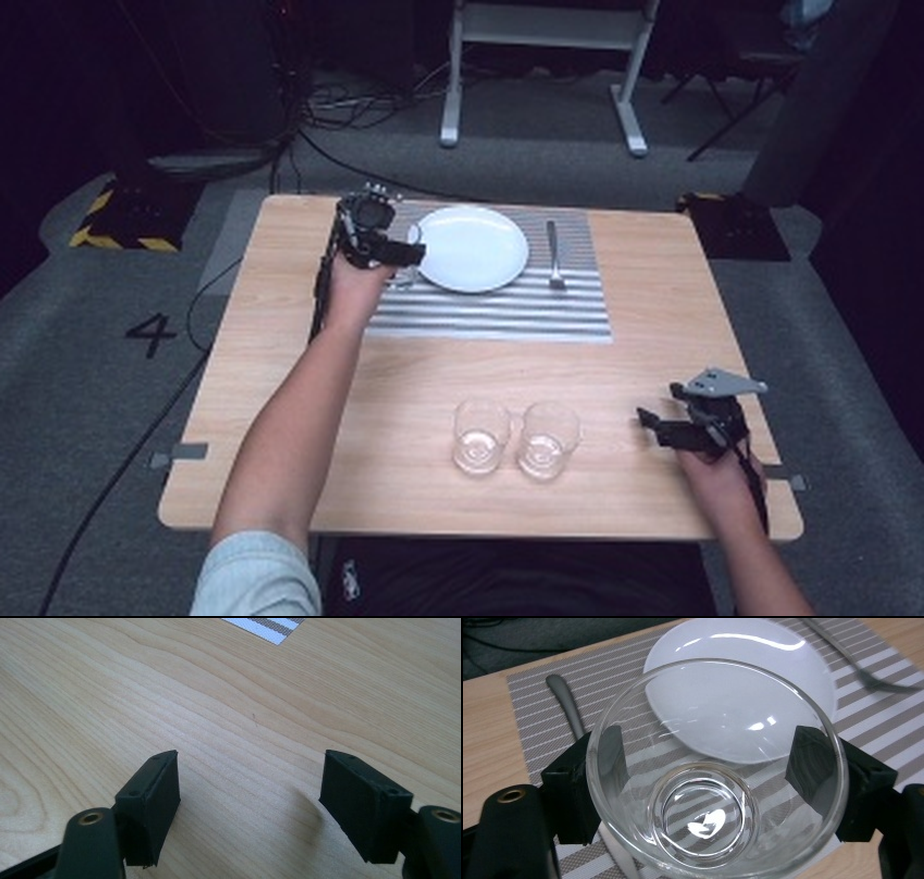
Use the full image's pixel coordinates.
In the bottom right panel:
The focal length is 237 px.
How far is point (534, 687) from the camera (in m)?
0.250
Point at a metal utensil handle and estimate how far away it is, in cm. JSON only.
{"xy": [566, 708], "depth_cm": 23.4}
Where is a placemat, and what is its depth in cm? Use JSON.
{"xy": [532, 710], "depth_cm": 23.8}
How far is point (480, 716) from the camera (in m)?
0.234
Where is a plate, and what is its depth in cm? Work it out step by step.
Location: (746, 650)
Edge pixels: (663, 635), (830, 676)
Size in pixels = sqrt((830 - 663)**2 + (676 - 635)**2) = 172 px
Physical size ~ 18.9 cm
Distance from the camera = focal length * physical size / size in pixels = 237 * 18.9 / 172 = 26.0 cm
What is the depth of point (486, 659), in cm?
120.5
